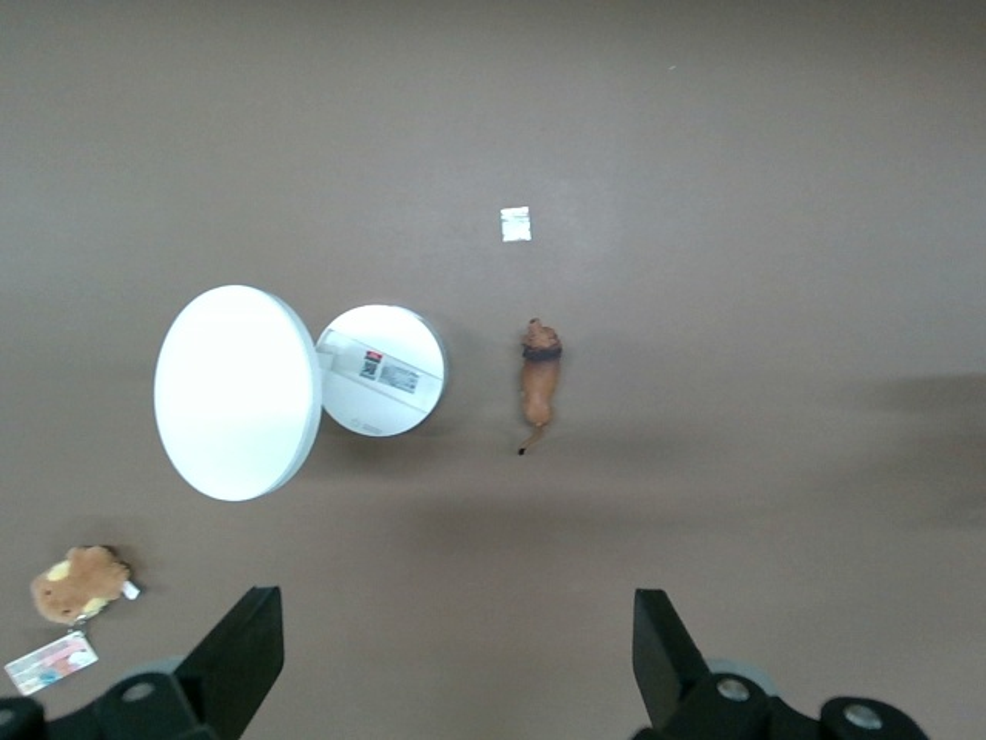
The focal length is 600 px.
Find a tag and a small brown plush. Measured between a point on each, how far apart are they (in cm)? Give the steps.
Tag: at (70, 654), depth ≈ 59.8 cm
Small brown plush: at (77, 586), depth ≈ 56.5 cm
Offset in the image plane ≈ 8.6 cm
Depth offset = 59.8 - 56.5 = 3.3 cm
Total distance = √(offset in the image plane² + depth offset²) = √(8.6² + 3.3²) = 9.2 cm
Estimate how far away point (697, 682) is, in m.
0.11
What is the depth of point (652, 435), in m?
0.56
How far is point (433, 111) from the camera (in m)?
0.53
